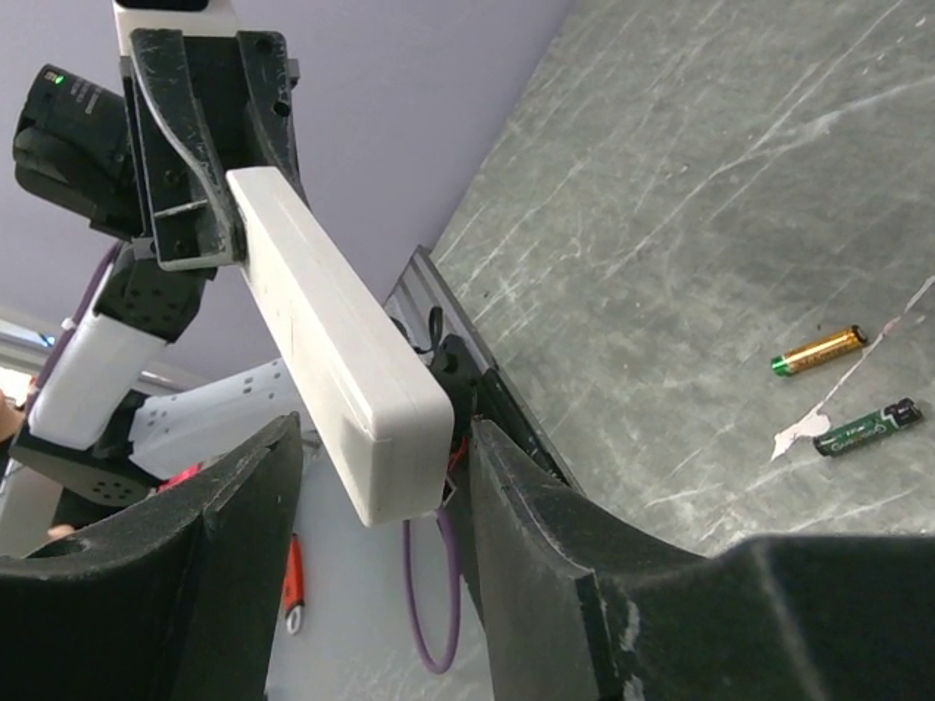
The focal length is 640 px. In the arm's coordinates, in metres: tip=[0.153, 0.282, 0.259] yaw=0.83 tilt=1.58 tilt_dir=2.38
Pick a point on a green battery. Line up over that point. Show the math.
Green battery: at (897, 416)
Spot straight below the gripper: (383, 430)
Gap right in the picture ≈ 0.029 m
Gap up in the picture ≈ 0.075 m
Picture right, in the arm's axes = (cos(yaw), sin(yaw)) = (cos(0.83), sin(0.83)) = (0.675, 0.738)
Picture up, in the arm's axes = (-sin(yaw), cos(yaw)) = (-0.738, 0.675)
Move = gap right × picture right + gap up × picture up = 0.029 × (0.675, 0.738) + 0.075 × (-0.738, 0.675) = (-0.036, 0.072) m
Goal = tip + move = (0.153, 0.282) + (-0.036, 0.072) = (0.117, 0.354) m
Distance to move = √((-0.036)² + 0.072²) = 0.080 m
Lined up before moving (within 0.02 m)? 0.080 ≥ 0.02, so no
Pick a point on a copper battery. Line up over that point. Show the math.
Copper battery: at (844, 342)
Spot straight below the gripper: (383, 430)
Gap right in the picture ≈ 0.026 m
Gap up in the picture ≈ 0.118 m
Picture right, in the arm's axes = (cos(yaw), sin(yaw)) = (cos(0.83), sin(0.83)) = (0.675, 0.738)
Picture up, in the arm's axes = (-sin(yaw), cos(yaw)) = (-0.738, 0.675)
Move = gap right × picture right + gap up × picture up = 0.026 × (0.675, 0.738) + 0.118 × (-0.738, 0.675) = (-0.070, 0.099) m
Goal = tip + move = (0.153, 0.282) + (-0.070, 0.099) = (0.083, 0.381) m
Distance to move = √((-0.070)² + 0.099²) = 0.121 m
Lined up before moving (within 0.02 m)? 0.121 ≥ 0.02, so no
